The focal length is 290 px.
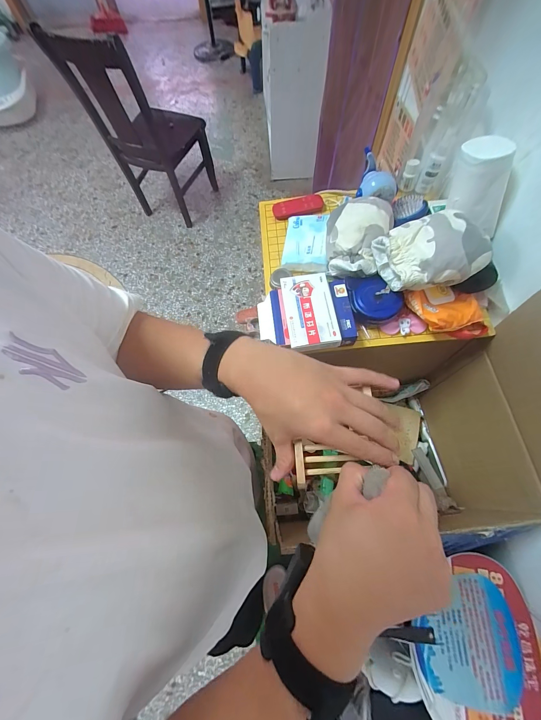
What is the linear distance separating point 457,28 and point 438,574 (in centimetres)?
85.8

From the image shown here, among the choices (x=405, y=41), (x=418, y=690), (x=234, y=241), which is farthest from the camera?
(x=234, y=241)

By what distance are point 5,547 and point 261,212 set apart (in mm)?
639

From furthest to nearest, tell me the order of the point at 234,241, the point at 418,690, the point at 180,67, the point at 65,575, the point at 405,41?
the point at 180,67 → the point at 234,241 → the point at 405,41 → the point at 418,690 → the point at 65,575

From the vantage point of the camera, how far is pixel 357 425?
10.48 inches

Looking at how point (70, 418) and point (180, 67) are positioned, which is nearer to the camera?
point (70, 418)

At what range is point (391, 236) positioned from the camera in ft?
1.414

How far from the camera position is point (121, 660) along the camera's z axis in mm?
180

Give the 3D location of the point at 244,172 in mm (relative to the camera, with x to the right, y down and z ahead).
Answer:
(-158, -1121, 1718)

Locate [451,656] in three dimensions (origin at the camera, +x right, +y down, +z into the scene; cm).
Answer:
(25.9, 42.6, 41.2)

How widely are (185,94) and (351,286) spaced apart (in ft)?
8.344

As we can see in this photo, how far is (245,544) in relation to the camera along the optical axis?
327 mm

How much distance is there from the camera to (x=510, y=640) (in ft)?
1.403

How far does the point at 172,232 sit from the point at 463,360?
169.4cm

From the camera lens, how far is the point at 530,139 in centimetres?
40.4

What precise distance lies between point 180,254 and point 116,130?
608 mm

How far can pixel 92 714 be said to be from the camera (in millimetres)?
160

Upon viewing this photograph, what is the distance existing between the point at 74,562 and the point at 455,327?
525 mm

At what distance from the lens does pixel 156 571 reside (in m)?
0.209

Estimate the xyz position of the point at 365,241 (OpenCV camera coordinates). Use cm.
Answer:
(15.3, -19.0, 46.1)

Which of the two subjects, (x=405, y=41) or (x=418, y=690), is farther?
(x=405, y=41)

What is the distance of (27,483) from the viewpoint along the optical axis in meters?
0.155

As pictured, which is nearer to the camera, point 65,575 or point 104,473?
point 65,575
